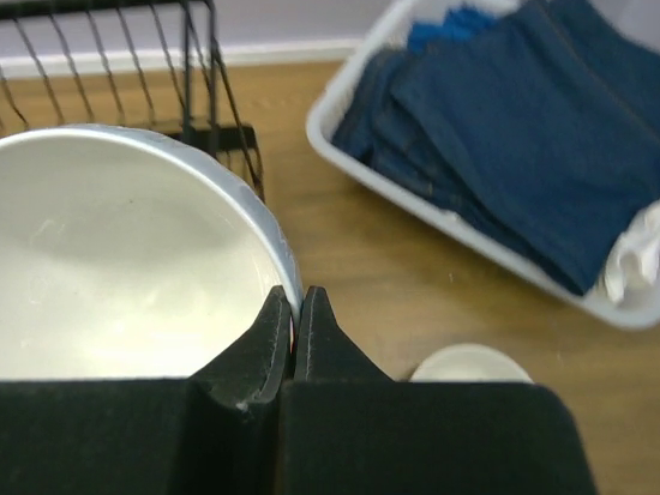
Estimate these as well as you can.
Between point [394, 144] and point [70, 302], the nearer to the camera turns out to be point [70, 302].
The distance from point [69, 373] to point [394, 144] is 36.1cm.
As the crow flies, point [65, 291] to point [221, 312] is 5.5cm.
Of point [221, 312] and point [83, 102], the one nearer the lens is point [221, 312].
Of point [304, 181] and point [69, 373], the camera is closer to point [69, 373].
